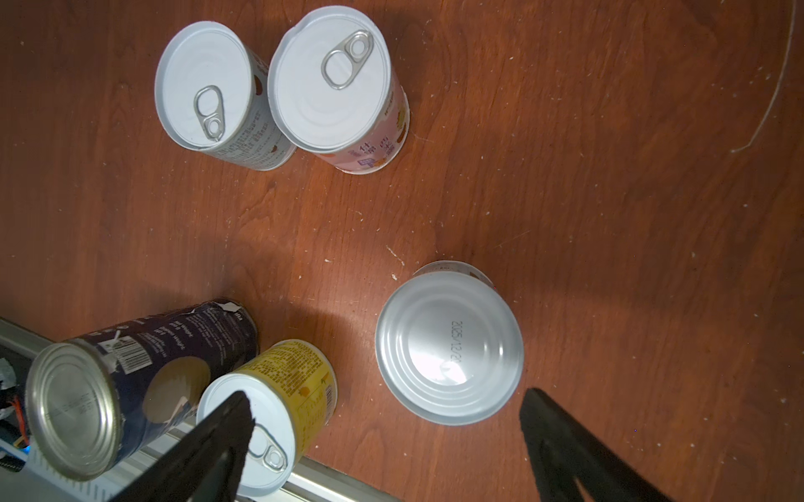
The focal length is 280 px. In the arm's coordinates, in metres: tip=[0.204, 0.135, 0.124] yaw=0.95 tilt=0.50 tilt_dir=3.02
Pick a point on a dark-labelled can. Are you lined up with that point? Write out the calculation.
Dark-labelled can: pixel (118, 384)
Going straight down, the gripper lands at: (410, 341)
Error right in the picture: about -0.149 m
Error up in the picture: about -0.019 m
Picture right, in the arm's axes = (cos(yaw), sin(yaw)) = (cos(0.95), sin(0.95)) = (0.582, 0.813)
Picture up, in the arm's axes = (-sin(yaw), cos(yaw)) = (-0.813, 0.582)
Move = error right * picture right + error up * picture up = -0.149 * (0.582, 0.813) + (-0.019) * (-0.813, 0.582) = (-0.071, -0.132) m
Goal = tip + move = (0.204, 0.135) + (-0.071, -0.132) = (0.133, 0.003) m
Distance to move = sqrt((-0.071)^2 + (-0.132)^2) = 0.150 m
Lined up (within 0.02 m)? 0.150 >= 0.02, so no
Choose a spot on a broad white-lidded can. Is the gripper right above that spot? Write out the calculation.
Broad white-lidded can: pixel (336, 95)
Going straight down, the gripper lands at: (410, 341)
Error right in the picture: about -0.042 m
Error up in the picture: about 0.127 m
Picture right, in the arm's axes = (cos(yaw), sin(yaw)) = (cos(0.95), sin(0.95)) = (0.582, 0.813)
Picture up, in the arm's axes = (-sin(yaw), cos(yaw)) = (-0.813, 0.582)
Move = error right * picture right + error up * picture up = -0.042 * (0.582, 0.813) + 0.127 * (-0.813, 0.582) = (-0.128, 0.040) m
Goal = tip + move = (0.204, 0.135) + (-0.128, 0.040) = (0.076, 0.175) m
Distance to move = sqrt((-0.128)^2 + 0.040^2) = 0.134 m
Lined up (within 0.02 m)? 0.134 >= 0.02, so no
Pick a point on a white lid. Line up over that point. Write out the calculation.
White lid: pixel (204, 58)
Going straight down, the gripper lands at: (410, 341)
Error right in the picture: about -0.131 m
Error up in the picture: about 0.159 m
Picture right, in the arm's axes = (cos(yaw), sin(yaw)) = (cos(0.95), sin(0.95)) = (0.582, 0.813)
Picture up, in the arm's axes = (-sin(yaw), cos(yaw)) = (-0.813, 0.582)
Move = error right * picture right + error up * picture up = -0.131 * (0.582, 0.813) + 0.159 * (-0.813, 0.582) = (-0.206, -0.014) m
Goal = tip + move = (0.204, 0.135) + (-0.206, -0.014) = (-0.002, 0.121) m
Distance to move = sqrt((-0.206)^2 + (-0.014)^2) = 0.206 m
Lined up already (within 0.02 m)? 0.206 >= 0.02, so no
